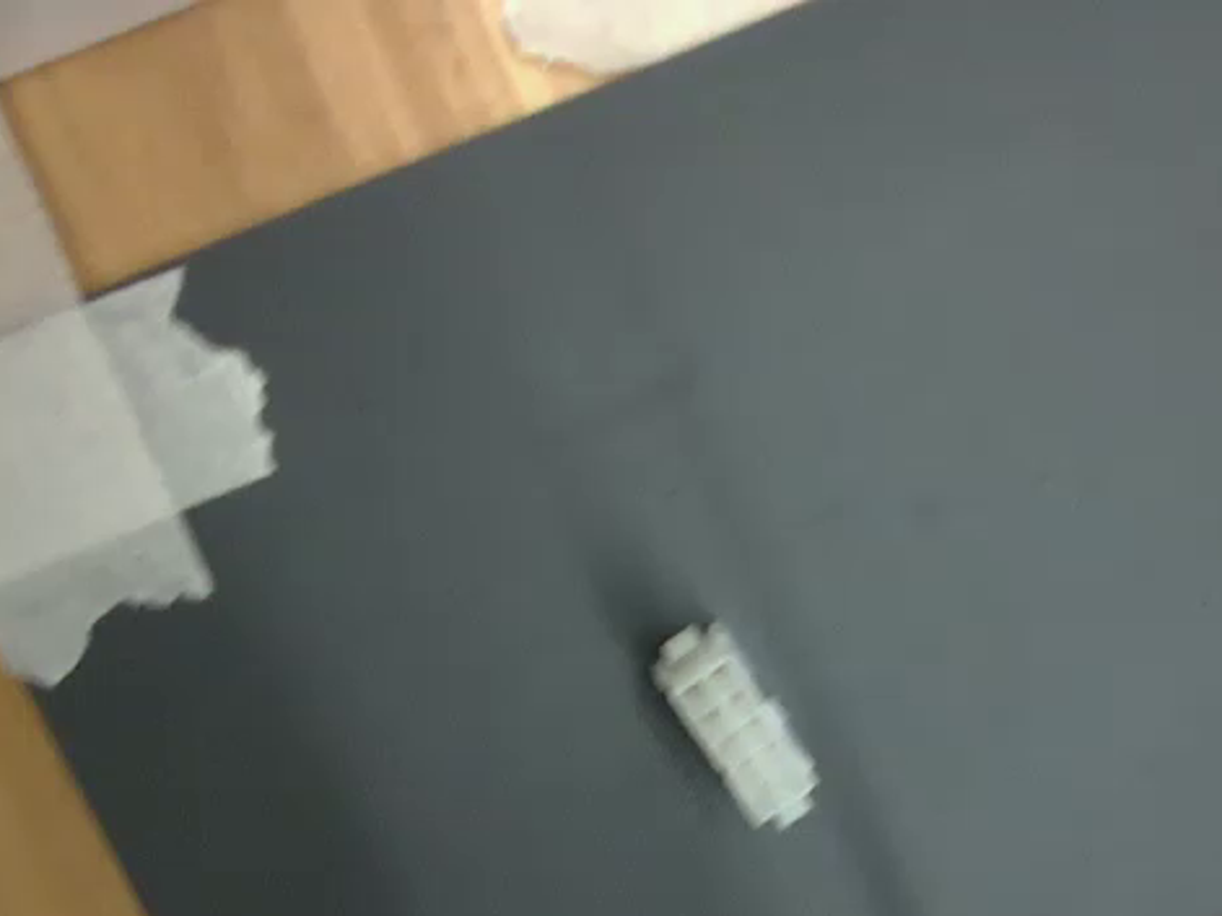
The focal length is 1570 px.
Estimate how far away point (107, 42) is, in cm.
21.4
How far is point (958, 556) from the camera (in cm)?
23.8
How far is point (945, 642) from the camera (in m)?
0.239
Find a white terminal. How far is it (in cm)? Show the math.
Position in the image: (732, 725)
Edges: (674, 633), (799, 818)
Span in pixels = sqrt((799 - 674)^2 + (818 - 633)^2) = 223 px
Physical span: about 3.2 cm
Distance = focal length * physical span / span in pixels = 1570 * 3.2 / 223 = 22.5 cm
